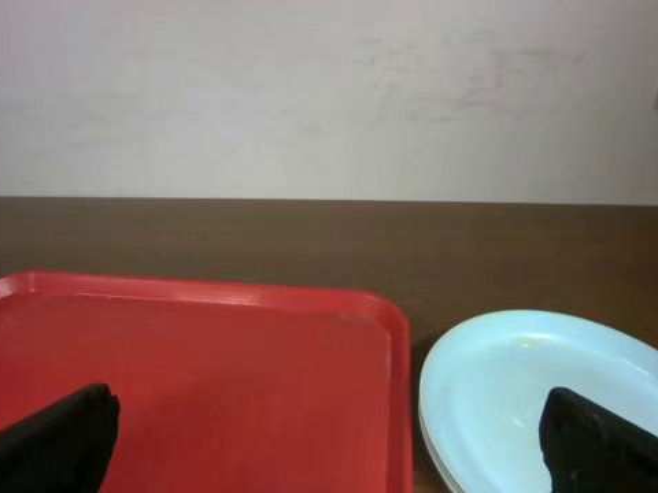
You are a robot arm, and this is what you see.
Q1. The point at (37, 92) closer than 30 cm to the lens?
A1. no

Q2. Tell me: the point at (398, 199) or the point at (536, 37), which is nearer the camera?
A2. the point at (536, 37)

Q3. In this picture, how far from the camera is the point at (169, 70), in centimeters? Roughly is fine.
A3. 57 cm

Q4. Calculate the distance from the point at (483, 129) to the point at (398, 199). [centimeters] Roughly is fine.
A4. 14 cm

